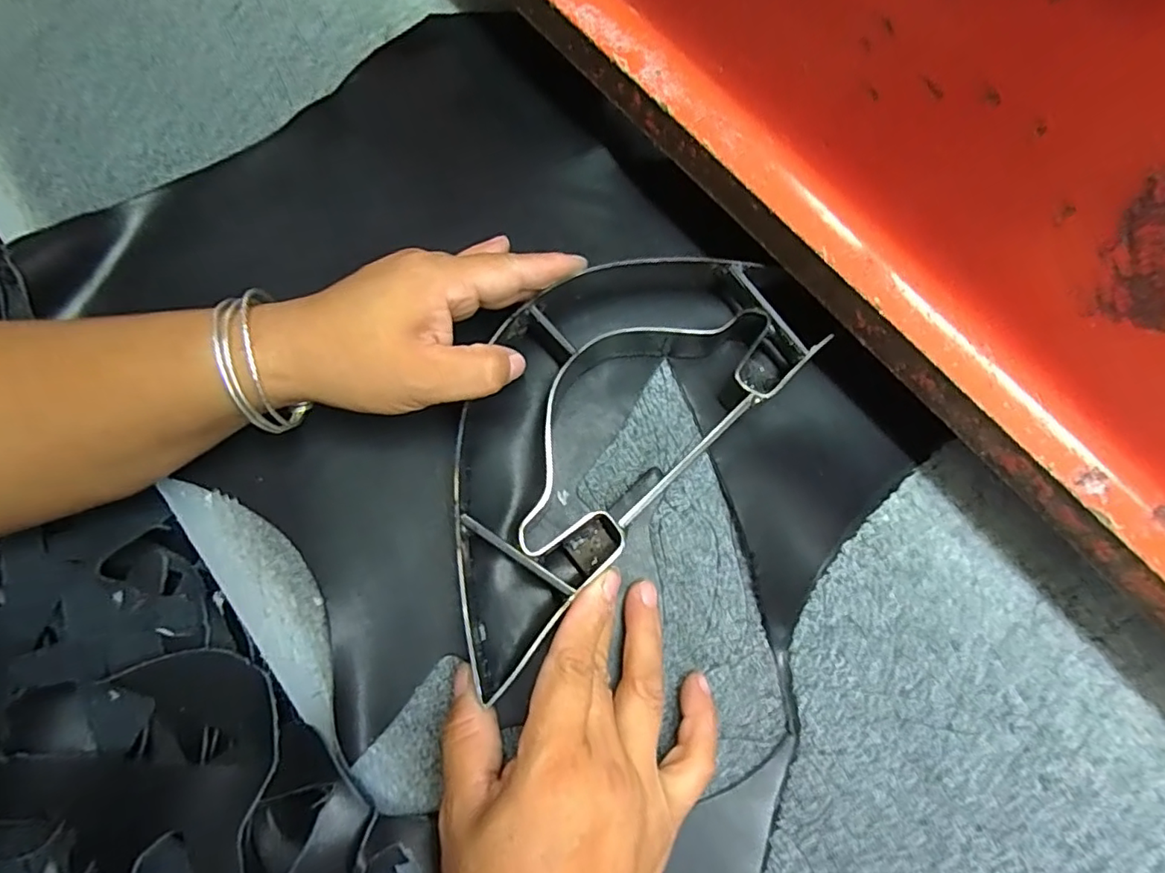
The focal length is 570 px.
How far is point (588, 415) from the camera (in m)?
0.268
